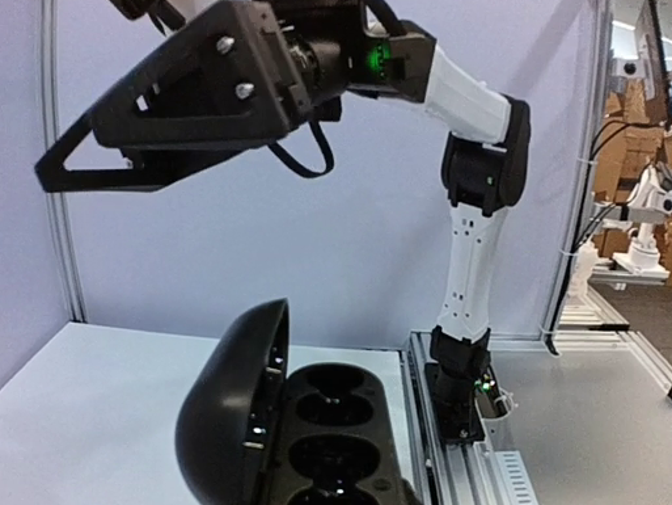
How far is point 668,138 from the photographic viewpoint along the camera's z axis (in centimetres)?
314.7

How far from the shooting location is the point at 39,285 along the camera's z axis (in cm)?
77.2

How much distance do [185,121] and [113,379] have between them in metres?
0.672

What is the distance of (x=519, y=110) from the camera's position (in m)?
0.453

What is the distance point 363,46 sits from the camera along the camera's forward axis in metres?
0.286

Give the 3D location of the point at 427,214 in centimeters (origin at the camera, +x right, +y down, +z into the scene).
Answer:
(16.6, -6.9, 79.7)

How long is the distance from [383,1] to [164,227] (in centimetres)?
66.6

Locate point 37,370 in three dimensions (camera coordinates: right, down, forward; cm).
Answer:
(-55.3, 21.4, 67.8)

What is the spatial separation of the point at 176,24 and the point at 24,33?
709mm

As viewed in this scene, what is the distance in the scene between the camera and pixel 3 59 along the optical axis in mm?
584

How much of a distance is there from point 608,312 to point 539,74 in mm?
650

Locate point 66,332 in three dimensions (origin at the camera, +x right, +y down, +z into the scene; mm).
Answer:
(-568, 164, 811)

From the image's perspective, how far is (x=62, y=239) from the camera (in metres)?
0.825

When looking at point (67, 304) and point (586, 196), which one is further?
point (67, 304)

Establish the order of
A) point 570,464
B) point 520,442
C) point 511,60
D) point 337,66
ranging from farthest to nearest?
point 511,60
point 520,442
point 570,464
point 337,66

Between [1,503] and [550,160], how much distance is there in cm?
103.4

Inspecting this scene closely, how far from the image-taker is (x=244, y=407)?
7.9 cm

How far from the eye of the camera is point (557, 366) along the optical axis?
78.0cm

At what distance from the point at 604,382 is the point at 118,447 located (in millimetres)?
848

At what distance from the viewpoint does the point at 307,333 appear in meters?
0.884

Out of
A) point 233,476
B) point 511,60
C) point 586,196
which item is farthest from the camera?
point 586,196

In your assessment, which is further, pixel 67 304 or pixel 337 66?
pixel 67 304

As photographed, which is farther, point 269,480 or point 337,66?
point 337,66
